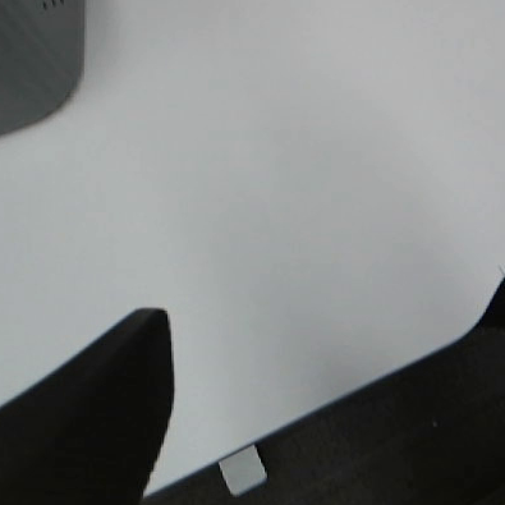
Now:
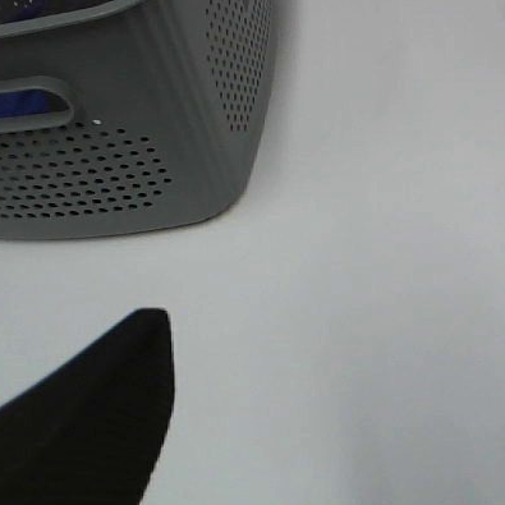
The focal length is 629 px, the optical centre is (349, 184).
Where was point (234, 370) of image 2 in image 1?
[122, 265]
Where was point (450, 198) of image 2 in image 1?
[313, 41]
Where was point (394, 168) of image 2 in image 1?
[248, 14]
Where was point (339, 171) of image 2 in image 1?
[187, 27]
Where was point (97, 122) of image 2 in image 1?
out of view
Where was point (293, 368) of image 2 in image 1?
[184, 251]
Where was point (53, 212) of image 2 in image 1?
out of view
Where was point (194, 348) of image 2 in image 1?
[74, 251]
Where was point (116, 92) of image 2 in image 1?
out of view
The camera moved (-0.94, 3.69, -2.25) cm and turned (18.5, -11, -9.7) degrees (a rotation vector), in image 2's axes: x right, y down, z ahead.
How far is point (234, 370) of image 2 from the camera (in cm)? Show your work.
Same point in image 1: (122, 265)
Lens distortion: small
With the camera's turn undone = (122, 265) rotated by (-18.5, 11, 9.7) degrees = (210, 445)
Parallax in y = 445 − 370 = 75 px
Pixels from centre = 445 − 184 = 261 px
Depth = (focal length × move down − pixels from centre × move ahead) ÷ parallax = (629 × 3.69 − 261 × (-2.25)) ÷ 75 = (2321.01 − (-587.25)) ÷ 75 = 2908.26 ÷ 75 = 38.8 cm
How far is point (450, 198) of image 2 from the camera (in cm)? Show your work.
Same point in image 1: (313, 41)
Lens distortion: small
With the camera's turn undone = (313, 41) rotated by (-18.5, 11, 9.7) degrees = (442, 252)
Parallax in y = 252 − 198 = 54 px
Pixels from centre = 252 − 184 = 68 px
Depth = (focal length × move down − pixels from centre × move ahead) ÷ parallax = (629 × 3.69 − 68 × (-2.25)) ÷ 54 = (2321.01 − (-153)) ÷ 54 = 2474.01 ÷ 54 = 45.8 cm
